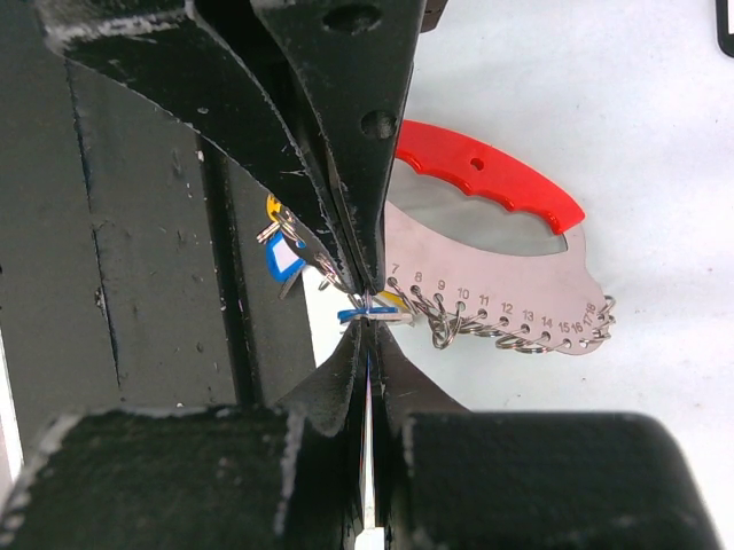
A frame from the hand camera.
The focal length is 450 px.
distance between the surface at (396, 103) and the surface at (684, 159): 20 cm
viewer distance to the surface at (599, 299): 20 cm
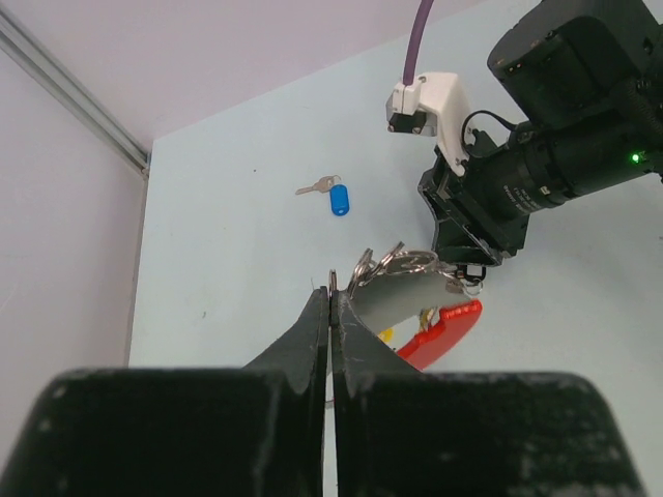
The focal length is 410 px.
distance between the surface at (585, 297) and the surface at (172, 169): 59 cm
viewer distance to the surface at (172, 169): 64 cm
